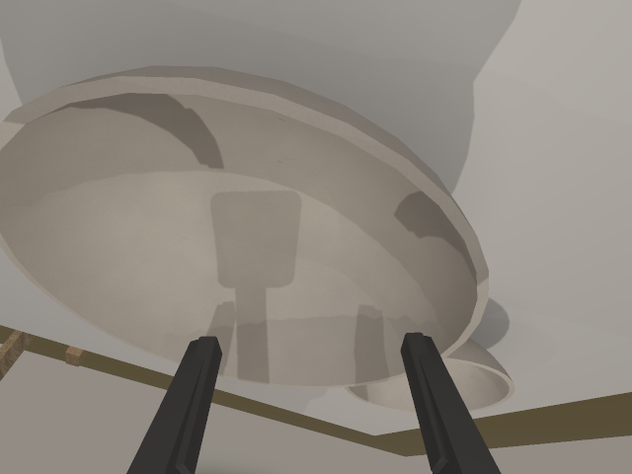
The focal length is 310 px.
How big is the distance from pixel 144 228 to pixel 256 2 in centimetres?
10.7

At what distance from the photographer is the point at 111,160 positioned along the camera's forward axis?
0.371ft

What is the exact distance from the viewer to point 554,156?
114 mm

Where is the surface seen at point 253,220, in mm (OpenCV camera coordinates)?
(-30, -8, 151)

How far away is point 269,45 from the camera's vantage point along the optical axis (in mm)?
98

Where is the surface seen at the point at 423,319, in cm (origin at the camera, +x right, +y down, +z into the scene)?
(4.7, 3.6, 13.6)

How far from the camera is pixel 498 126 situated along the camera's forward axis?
10.8 cm

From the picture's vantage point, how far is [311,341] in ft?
0.59

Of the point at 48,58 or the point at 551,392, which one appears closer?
the point at 48,58

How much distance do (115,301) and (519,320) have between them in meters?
0.23

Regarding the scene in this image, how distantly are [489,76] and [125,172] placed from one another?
133mm

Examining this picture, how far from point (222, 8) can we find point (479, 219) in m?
0.13

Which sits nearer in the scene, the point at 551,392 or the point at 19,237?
the point at 19,237

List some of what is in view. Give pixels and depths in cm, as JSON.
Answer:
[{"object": "bowl", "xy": [237, 225], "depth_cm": 15.5}]

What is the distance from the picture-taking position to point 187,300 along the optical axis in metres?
0.17

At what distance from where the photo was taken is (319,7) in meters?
0.09

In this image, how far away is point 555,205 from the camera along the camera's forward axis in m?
0.13

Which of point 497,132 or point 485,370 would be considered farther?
point 485,370
